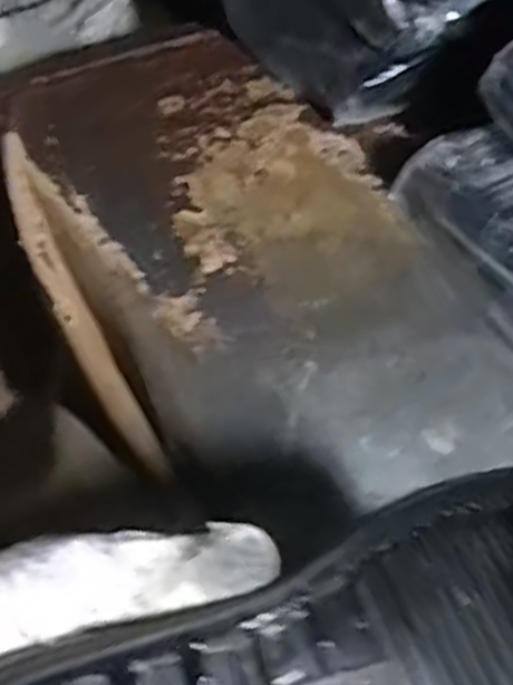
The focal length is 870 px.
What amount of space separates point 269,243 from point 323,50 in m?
0.19

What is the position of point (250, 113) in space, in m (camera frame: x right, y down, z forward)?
(-0.005, -0.194, 0.726)

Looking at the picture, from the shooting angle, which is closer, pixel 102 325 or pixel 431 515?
pixel 431 515

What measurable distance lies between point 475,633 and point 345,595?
46 mm

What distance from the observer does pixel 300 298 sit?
2.005 ft

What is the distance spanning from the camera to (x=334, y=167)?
0.71 m

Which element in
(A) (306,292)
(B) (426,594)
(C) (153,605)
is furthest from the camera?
(A) (306,292)

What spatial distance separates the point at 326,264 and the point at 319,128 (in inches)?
5.99

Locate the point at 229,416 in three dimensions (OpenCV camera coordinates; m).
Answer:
(-0.018, 0.045, 0.547)

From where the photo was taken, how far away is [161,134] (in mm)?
694

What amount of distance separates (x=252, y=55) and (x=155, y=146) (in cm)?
14.9

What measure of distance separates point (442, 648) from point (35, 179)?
471 mm

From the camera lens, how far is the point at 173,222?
0.64 metres

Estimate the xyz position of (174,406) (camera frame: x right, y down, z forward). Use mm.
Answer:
(-53, 40, 556)

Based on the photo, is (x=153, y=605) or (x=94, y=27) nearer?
(x=153, y=605)

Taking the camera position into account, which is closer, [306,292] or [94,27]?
[306,292]

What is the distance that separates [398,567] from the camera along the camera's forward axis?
30.5cm

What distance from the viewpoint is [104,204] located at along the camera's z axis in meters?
0.63

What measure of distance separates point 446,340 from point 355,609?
342mm

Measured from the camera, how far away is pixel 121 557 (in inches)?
10.57

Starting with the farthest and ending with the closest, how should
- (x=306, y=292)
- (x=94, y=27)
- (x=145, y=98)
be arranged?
1. (x=94, y=27)
2. (x=145, y=98)
3. (x=306, y=292)

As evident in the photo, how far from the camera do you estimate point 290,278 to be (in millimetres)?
622

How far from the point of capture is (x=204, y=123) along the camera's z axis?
0.72m
